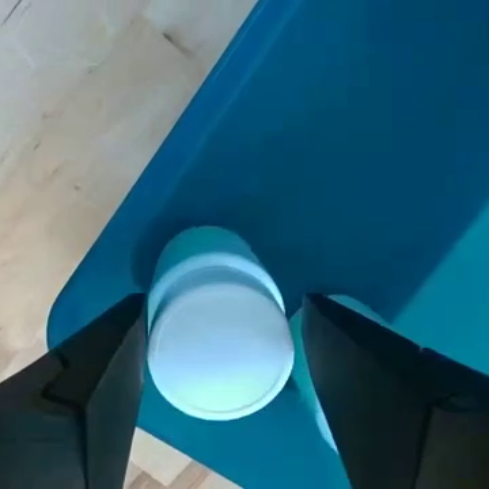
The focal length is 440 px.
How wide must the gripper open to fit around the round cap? 1.3 inches or so.
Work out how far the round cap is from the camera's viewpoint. Looks like 3.8 inches.
